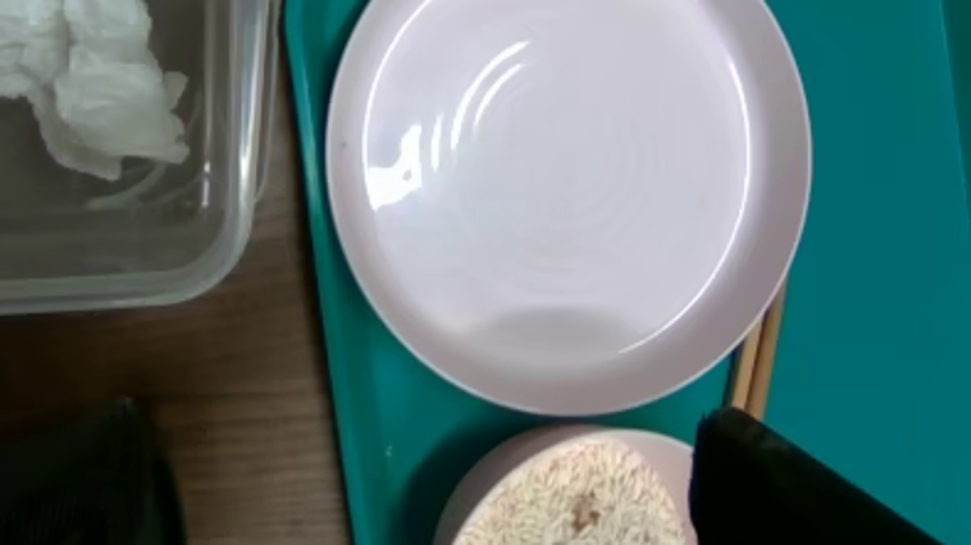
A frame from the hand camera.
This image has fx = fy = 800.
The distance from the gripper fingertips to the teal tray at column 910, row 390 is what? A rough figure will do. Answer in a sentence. The gap from the gripper tips to the teal tray at column 910, row 390 is around 33 cm.
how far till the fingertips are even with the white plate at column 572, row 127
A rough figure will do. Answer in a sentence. Counting only the direction the gripper points, the white plate at column 572, row 127 is ahead of the jaw tips by 21 cm.
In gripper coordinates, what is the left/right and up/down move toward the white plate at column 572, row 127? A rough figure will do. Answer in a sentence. In the gripper frame, pointing the fingers straight at the white plate at column 572, row 127 calls for a shift of 6 cm to the right and 5 cm down.
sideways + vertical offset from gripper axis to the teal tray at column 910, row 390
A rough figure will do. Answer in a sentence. To center the teal tray at column 910, row 390 on the tool axis, the gripper moves 21 cm to the right and 17 cm down.
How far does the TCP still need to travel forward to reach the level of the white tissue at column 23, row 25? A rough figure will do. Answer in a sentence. Depth-wise, along the approach, the white tissue at column 23, row 25 lies in front of the fingers by 15 cm.
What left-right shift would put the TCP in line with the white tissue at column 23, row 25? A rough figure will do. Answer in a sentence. The sideways correction needed to align the end effector with the white tissue at column 23, row 25 is 11 cm to the left.
